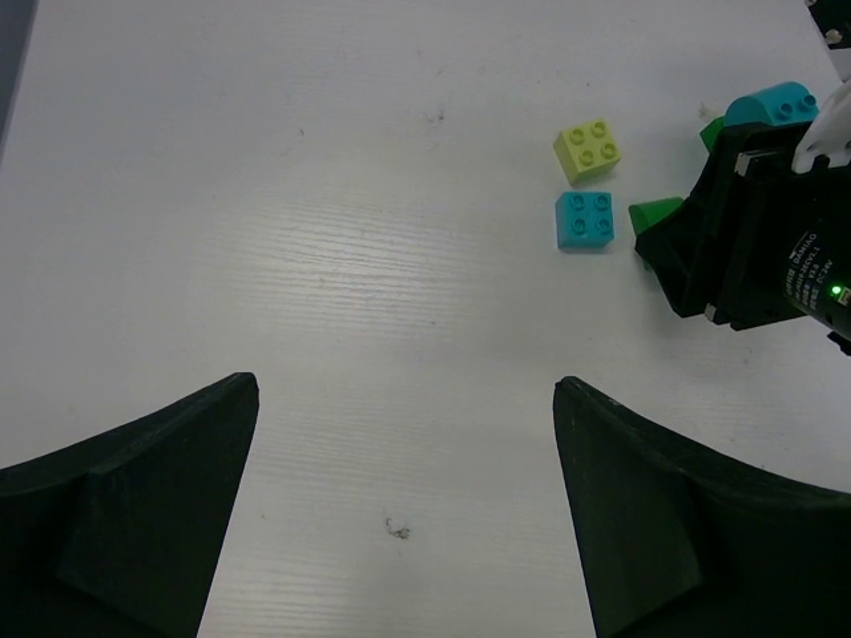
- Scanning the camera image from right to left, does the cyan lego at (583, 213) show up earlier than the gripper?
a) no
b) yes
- b
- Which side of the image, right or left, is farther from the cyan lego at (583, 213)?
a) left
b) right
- a
